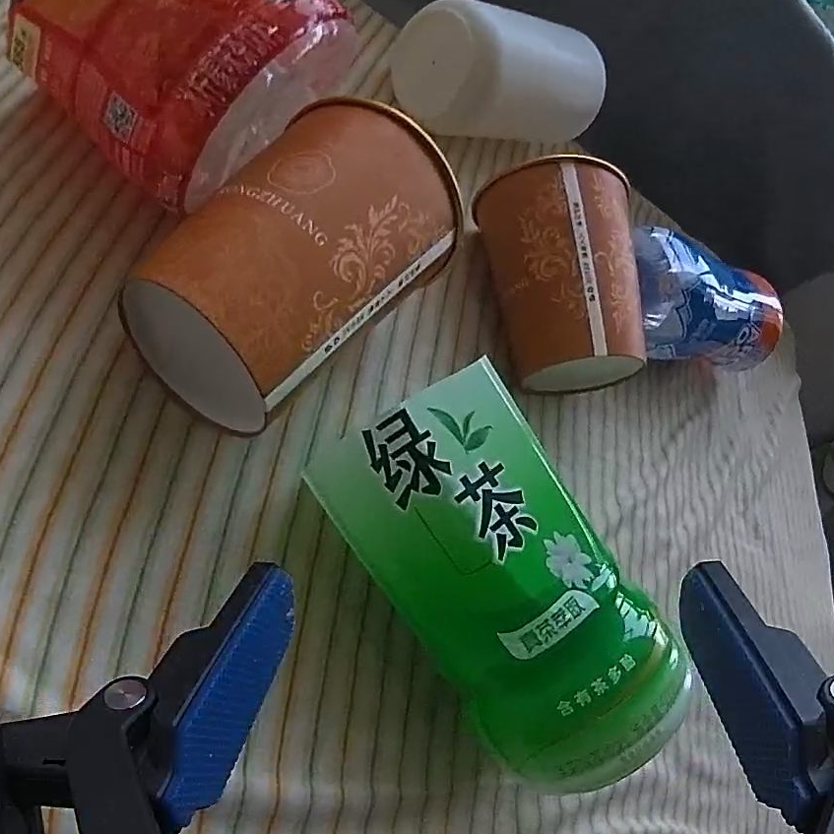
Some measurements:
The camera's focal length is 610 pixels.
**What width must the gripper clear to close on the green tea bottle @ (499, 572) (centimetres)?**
Close to 5.2cm.

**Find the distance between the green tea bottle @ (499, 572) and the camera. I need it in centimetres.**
It's about 13.6cm away.

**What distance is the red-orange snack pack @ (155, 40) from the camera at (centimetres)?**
11.6cm.

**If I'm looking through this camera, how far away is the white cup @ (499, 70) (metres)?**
Looks like 0.235m.

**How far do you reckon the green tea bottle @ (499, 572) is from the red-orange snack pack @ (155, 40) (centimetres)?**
Looks like 15.9cm.

